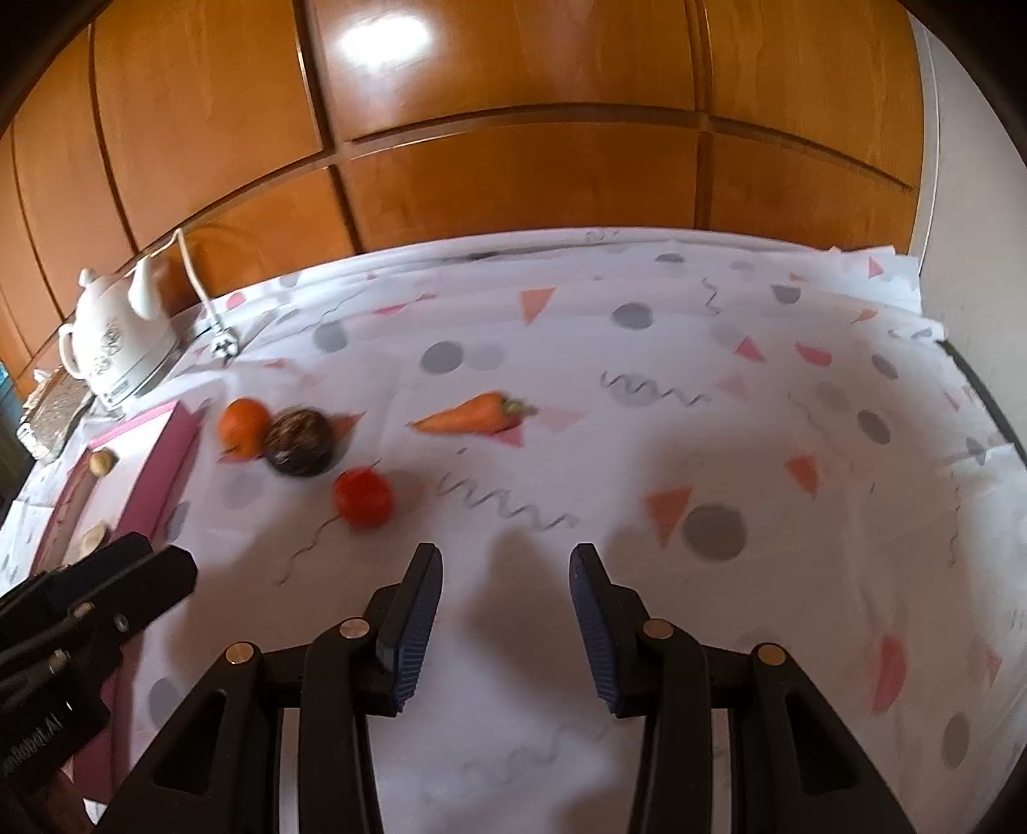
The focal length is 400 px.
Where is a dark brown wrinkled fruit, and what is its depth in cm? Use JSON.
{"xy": [300, 442], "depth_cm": 19.6}
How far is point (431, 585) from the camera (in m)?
0.102
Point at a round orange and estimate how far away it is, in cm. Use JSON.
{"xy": [244, 428], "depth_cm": 20.0}
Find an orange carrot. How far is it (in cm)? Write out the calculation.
Position in the image: (471, 414)
Edges: (431, 434), (524, 402)
Apparent size = √((524 − 431)² + (434 − 402)²) = 98 px
Real size ≈ 5.4 cm
Distance = focal length × real size ÷ apparent size = 400 × 5.4 ÷ 98 = 22.0 cm
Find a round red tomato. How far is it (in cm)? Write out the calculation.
Position in the image: (363, 498)
Edges: (364, 466), (364, 530)
Apparent size = 530 − 466 = 64 px
Real size ≈ 2.9 cm
Distance = focal length × real size ÷ apparent size = 400 × 2.9 ÷ 64 = 18.1 cm
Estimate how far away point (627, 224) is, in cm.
35.4
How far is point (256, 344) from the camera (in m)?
0.333
